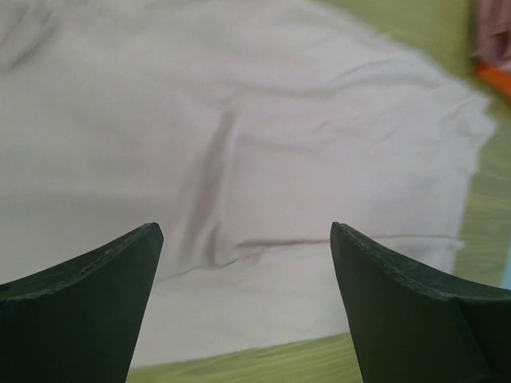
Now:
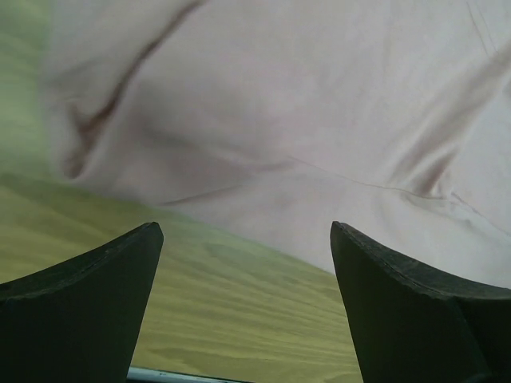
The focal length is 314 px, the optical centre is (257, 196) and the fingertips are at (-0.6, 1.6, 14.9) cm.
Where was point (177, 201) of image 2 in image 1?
out of view
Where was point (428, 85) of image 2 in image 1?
[170, 182]
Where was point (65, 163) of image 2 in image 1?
out of view
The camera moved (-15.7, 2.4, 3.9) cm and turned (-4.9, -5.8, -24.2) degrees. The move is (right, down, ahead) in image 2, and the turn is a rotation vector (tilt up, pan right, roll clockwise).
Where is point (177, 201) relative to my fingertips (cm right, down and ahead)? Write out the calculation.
Match in image 1: out of view, so can't triangulate
Depth by eye ≈ 18.8 cm
Right of the camera = (x − centre x) × depth ÷ focal length = (177 − 257) × 18.8 ÷ 314 = -4.8 cm
Down from the camera = (y − centre y) × depth ÷ focal length = (201 − 196) × 18.8 ÷ 314 = 0.3 cm
Offset = (right, down, depth) − fingertips = (-4.8, 0.3, 18.8) − (-0.6, 1.6, 14.9) = (-4.2, -1.3, 3.9) cm
Is that point where the fingertips would close? no
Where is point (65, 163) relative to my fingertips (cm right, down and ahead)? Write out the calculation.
Match in image 1: out of view, so can't triangulate
Depth by eye ≈ 16.0 cm
Right of the camera ≈ -10.0 cm
Down from the camera ≈ -1.7 cm
Offset = (right, down, depth) − fingertips = (-10.0, -1.7, 16.0) − (-0.6, 1.6, 14.9) = (-9.4, -3.3, 1.1) cm
Is that point where the fingertips would close? no
